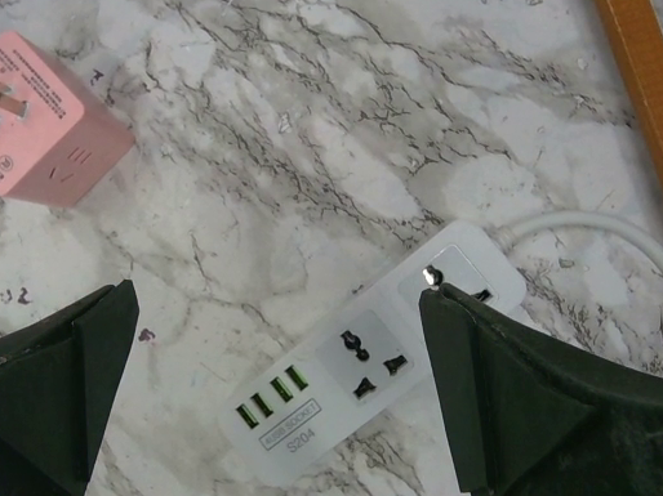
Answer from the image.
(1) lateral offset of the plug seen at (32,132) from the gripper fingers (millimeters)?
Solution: The TCP must translate sideways to align with the plug seen at (32,132), by 117 millimeters to the left.
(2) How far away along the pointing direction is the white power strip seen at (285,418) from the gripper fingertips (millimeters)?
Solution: The approach depth from the fingertips to the white power strip seen at (285,418) is about 7 millimeters.
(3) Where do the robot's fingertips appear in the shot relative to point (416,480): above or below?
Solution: The robot's fingertips appear above point (416,480) in the shot.
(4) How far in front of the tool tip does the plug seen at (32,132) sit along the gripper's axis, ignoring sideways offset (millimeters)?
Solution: In the pointing direction, the distance still to close between the jaws and the plug seen at (32,132) is 105 millimeters.
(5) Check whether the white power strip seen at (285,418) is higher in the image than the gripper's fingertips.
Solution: No.
